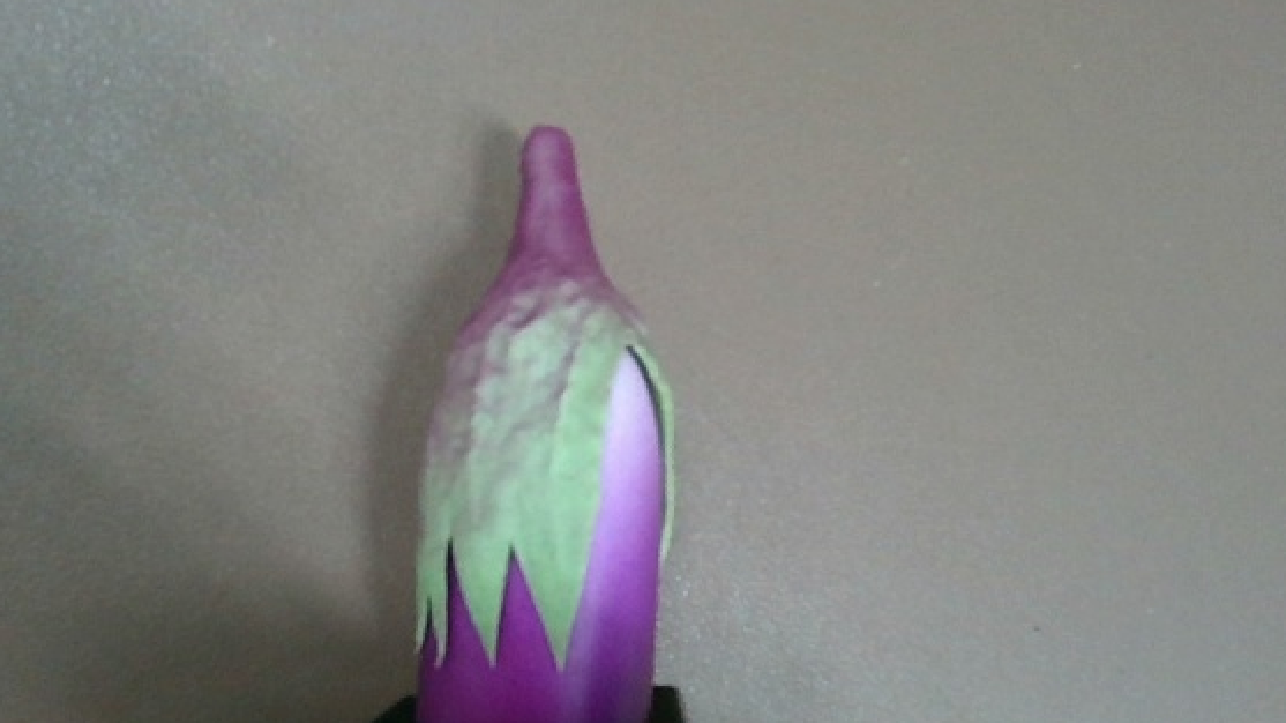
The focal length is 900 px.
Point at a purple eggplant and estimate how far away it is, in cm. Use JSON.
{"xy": [548, 440], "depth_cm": 11.8}
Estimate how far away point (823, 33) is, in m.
0.16
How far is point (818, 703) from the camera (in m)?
0.17
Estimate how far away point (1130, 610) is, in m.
0.19
